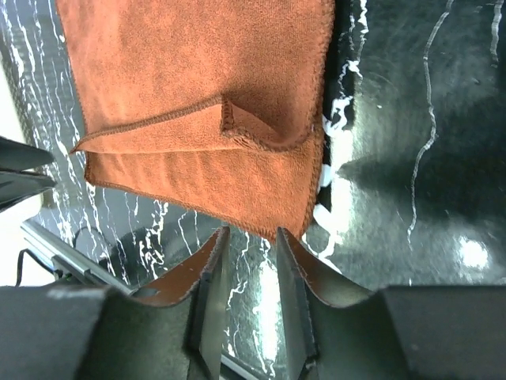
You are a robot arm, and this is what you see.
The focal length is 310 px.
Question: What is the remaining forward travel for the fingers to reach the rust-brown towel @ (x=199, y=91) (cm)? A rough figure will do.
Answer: 11 cm

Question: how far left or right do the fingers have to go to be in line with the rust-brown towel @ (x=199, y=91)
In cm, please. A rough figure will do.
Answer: Left 4 cm

